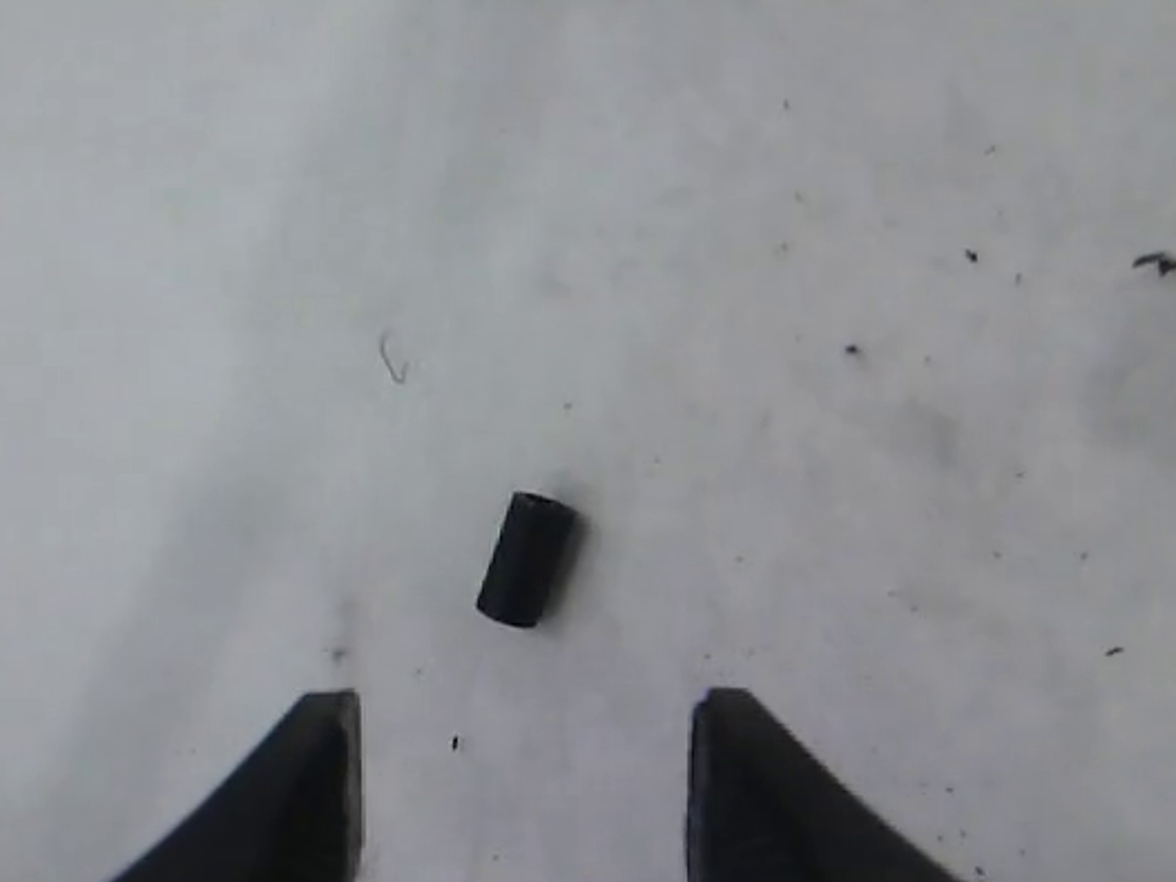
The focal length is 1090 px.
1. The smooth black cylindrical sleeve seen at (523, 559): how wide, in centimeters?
~1.8 centimeters
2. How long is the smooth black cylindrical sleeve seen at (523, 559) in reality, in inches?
~1.4 inches
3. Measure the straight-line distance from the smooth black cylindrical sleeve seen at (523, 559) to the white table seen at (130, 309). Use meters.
~0.215 meters
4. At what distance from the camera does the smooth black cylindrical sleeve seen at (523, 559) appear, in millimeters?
~289 millimeters
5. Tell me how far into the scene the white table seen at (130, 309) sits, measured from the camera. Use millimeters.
~418 millimeters
